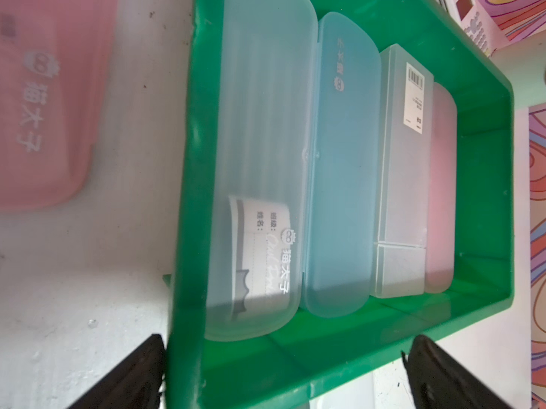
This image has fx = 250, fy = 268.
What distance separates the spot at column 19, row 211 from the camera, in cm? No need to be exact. Approx. 11 cm
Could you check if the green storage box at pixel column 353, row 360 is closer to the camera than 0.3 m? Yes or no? Yes
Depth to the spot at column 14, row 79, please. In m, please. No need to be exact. Approx. 0.10 m
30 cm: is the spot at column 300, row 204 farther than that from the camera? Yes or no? No
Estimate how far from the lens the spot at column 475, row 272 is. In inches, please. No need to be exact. Approx. 12 in
